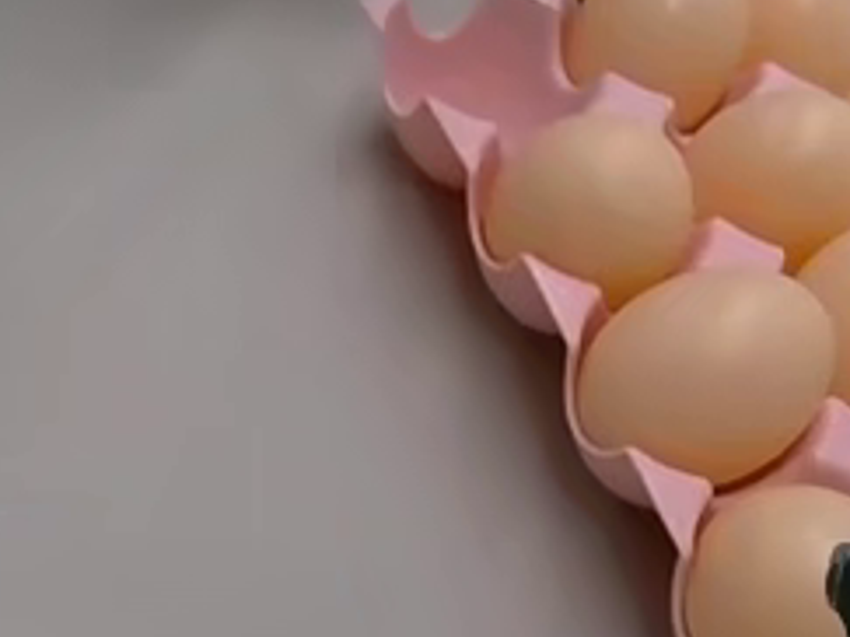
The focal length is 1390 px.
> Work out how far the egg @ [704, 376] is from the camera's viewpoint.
Looks like 0.243 m.
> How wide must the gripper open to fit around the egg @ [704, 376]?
0.041 m
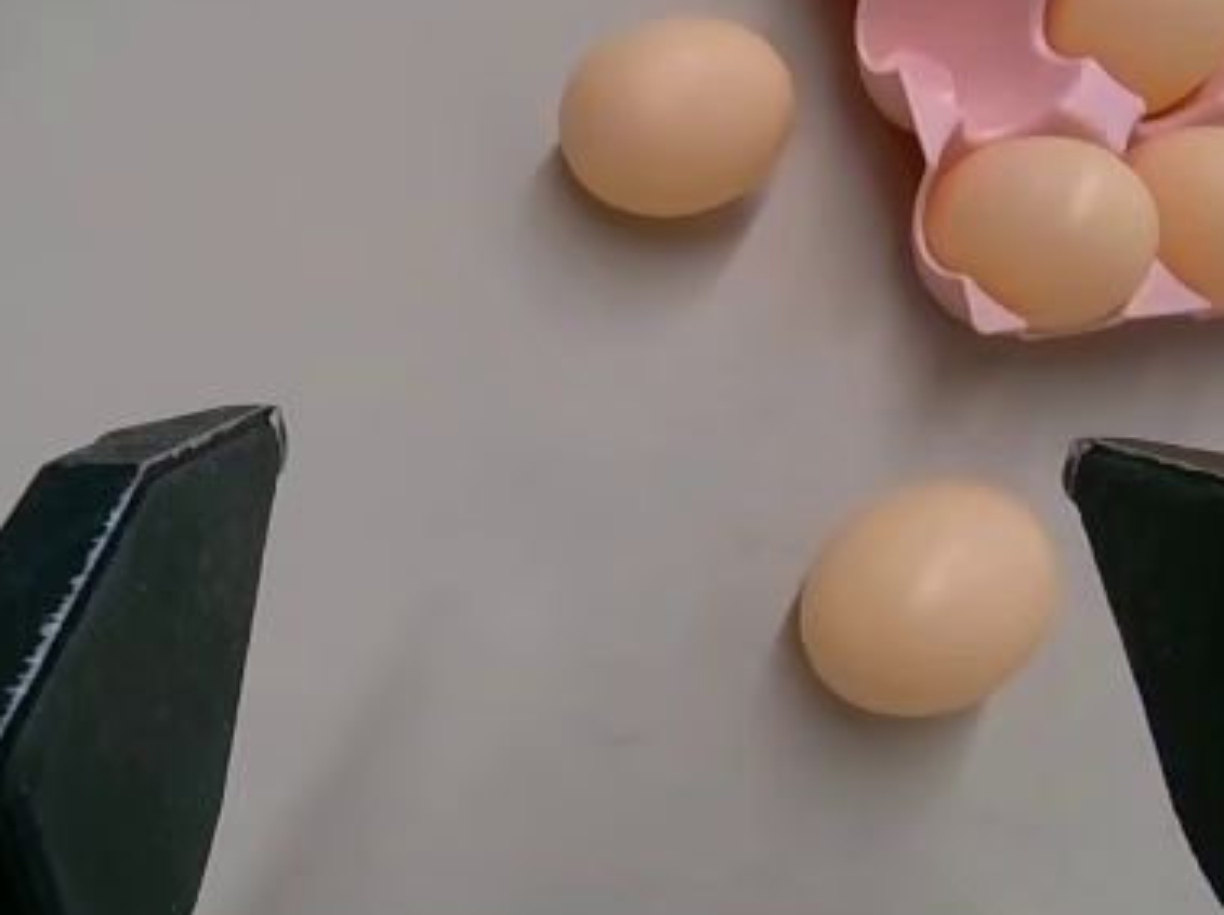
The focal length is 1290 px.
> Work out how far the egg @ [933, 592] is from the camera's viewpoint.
Looks like 0.204 m.
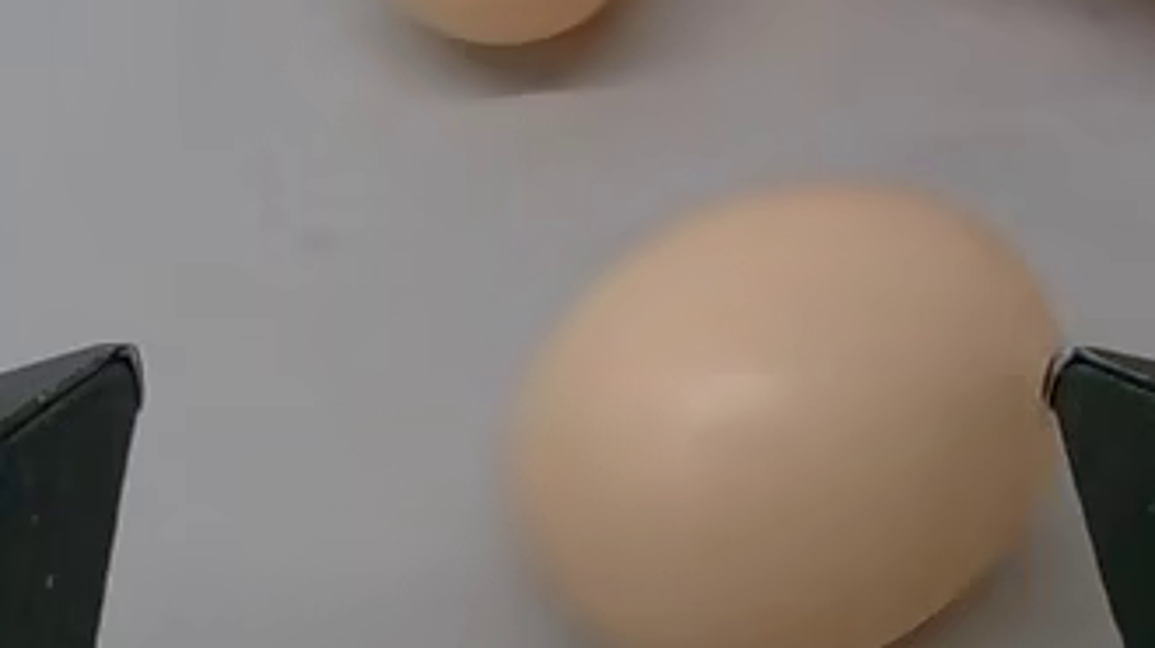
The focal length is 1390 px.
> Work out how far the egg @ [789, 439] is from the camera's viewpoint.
Looks like 0.100 m.
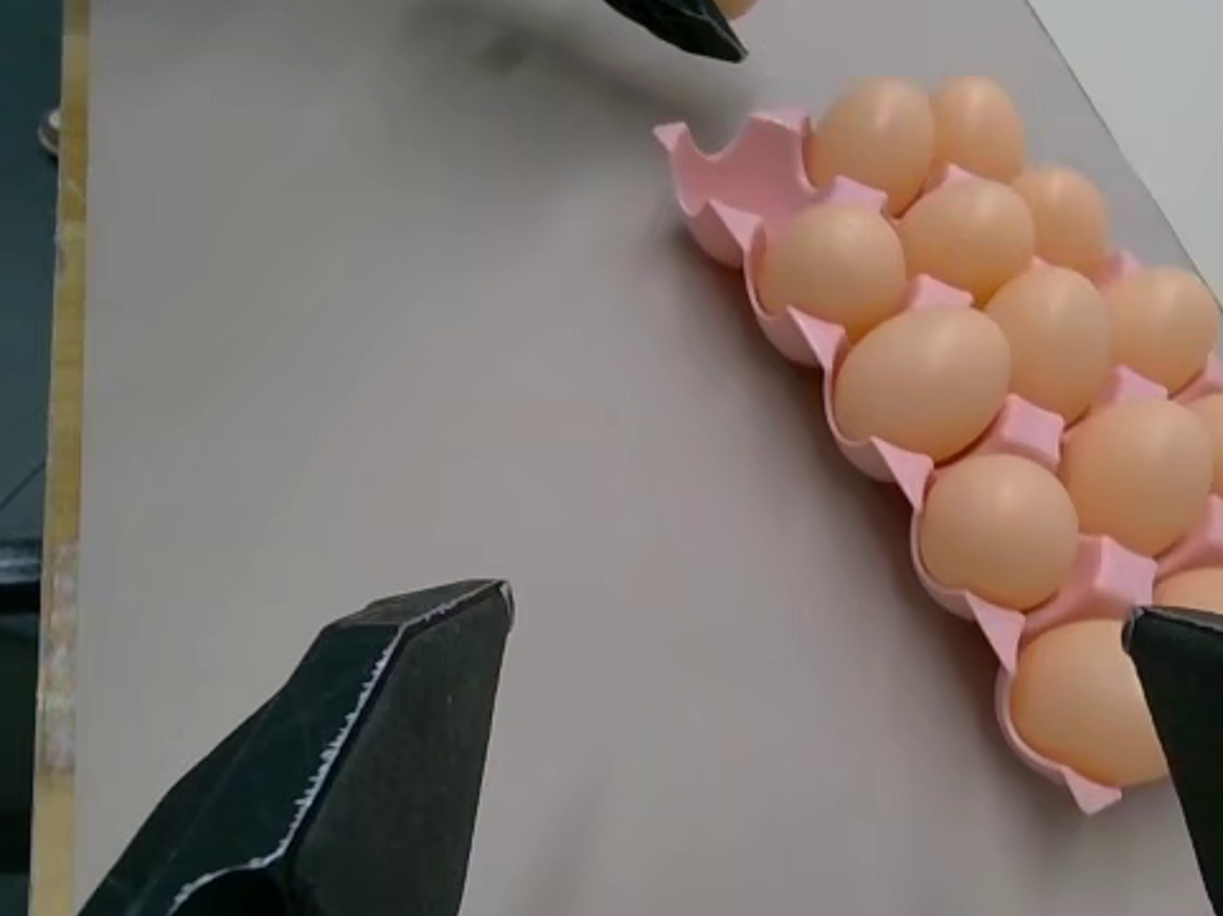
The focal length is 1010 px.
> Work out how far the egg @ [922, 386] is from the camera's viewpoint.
Looks like 0.248 m.
